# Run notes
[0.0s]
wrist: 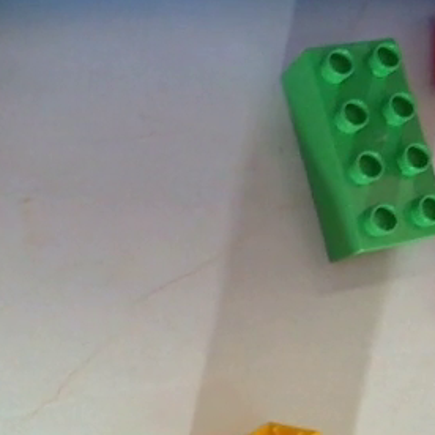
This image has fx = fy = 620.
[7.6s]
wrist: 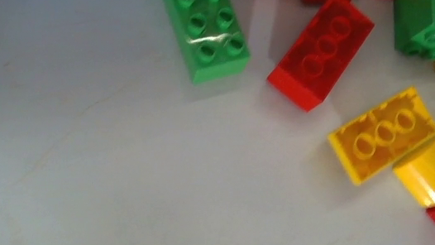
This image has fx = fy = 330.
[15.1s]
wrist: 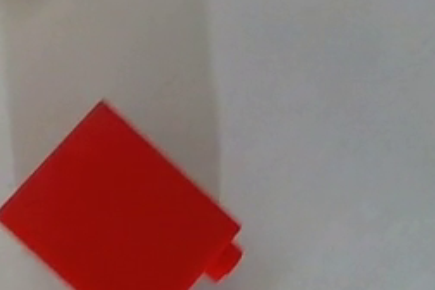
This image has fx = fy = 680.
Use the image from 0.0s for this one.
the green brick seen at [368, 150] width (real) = 1.4 in
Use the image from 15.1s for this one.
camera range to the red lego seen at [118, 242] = 5.3 in
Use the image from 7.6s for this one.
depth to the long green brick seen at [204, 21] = 6.6 in
